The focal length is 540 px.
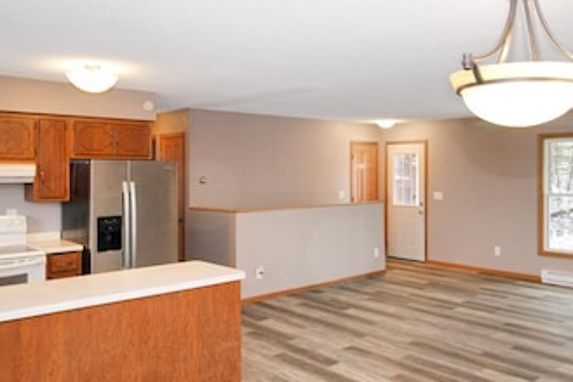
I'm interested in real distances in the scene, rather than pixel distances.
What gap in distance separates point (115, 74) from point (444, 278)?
5.10 metres

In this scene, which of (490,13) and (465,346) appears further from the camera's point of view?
(465,346)

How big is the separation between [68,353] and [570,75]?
2608 mm

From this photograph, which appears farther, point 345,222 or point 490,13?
point 345,222

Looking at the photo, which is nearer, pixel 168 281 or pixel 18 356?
pixel 18 356

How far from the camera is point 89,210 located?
16.9 ft

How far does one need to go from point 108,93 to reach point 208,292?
114 inches

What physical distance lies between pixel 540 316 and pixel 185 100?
4550 millimetres

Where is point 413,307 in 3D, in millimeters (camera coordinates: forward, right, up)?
(5923, 1439, -1314)

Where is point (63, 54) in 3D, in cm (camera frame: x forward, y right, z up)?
(404, -154, 95)

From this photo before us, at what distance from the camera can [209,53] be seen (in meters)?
3.90

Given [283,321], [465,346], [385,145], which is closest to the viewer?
[465,346]

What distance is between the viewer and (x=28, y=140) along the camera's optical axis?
5.09 m

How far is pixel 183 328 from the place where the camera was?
3250 mm

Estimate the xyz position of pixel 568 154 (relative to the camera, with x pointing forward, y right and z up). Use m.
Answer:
(6.91, 3.78, 0.49)

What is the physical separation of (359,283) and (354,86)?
3075 mm

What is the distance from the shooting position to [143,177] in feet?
17.8

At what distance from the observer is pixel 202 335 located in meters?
3.33

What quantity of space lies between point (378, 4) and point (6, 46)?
8.38ft

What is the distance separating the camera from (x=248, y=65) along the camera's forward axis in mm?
4291

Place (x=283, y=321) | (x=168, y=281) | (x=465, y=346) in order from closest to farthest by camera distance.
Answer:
(x=168, y=281) < (x=465, y=346) < (x=283, y=321)

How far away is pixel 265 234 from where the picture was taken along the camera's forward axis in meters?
6.45

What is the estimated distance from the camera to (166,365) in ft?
10.4
